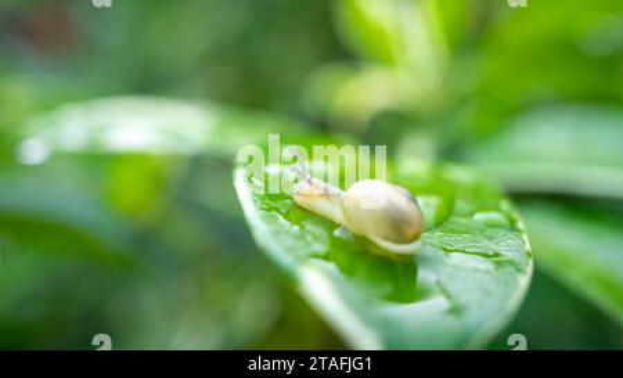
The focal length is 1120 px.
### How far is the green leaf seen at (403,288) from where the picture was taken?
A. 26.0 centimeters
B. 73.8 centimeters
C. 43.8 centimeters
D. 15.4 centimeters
D

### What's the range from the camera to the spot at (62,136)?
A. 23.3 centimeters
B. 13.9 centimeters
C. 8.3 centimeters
A

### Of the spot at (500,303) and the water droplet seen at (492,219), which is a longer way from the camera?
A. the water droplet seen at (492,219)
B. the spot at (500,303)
A

